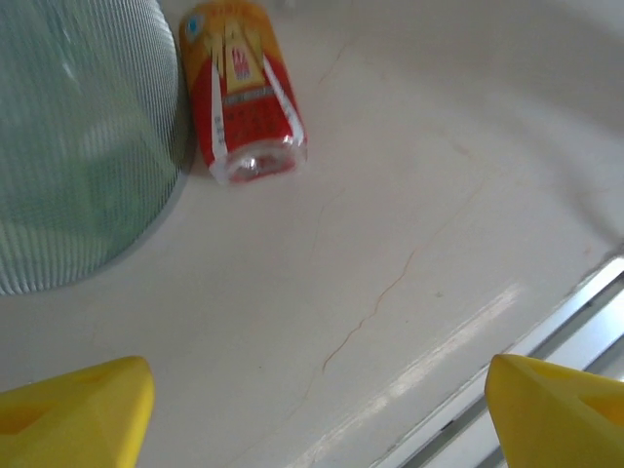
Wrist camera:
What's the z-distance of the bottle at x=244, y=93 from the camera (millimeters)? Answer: The bottle at x=244, y=93 sits about 202 mm away.
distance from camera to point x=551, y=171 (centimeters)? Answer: Estimated at 26.3 cm.
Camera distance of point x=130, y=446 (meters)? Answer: Approximately 0.085 m.
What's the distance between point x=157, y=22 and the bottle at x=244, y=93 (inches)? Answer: They're about 2.2 in apart.
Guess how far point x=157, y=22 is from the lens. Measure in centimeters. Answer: 19.3 cm, roughly.
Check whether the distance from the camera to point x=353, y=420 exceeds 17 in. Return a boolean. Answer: false
